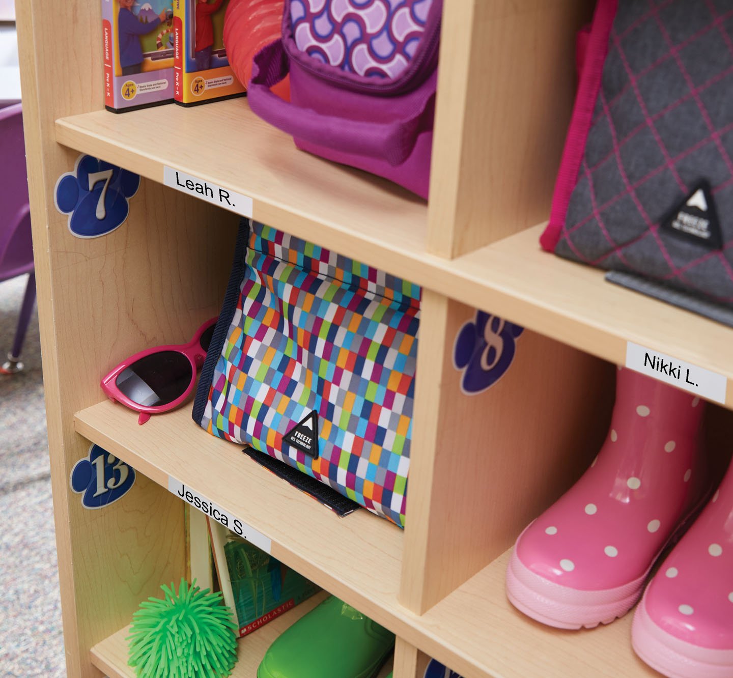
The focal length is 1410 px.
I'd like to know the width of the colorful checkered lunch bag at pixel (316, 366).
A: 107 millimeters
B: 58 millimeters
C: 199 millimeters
C
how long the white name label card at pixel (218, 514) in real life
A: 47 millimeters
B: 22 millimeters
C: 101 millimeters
C
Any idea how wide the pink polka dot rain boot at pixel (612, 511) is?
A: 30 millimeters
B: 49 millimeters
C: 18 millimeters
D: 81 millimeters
D
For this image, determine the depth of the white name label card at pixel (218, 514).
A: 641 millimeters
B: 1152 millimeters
B
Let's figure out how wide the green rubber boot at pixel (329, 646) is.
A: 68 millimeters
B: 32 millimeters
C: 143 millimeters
A
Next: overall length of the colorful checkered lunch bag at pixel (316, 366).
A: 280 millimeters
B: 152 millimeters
A
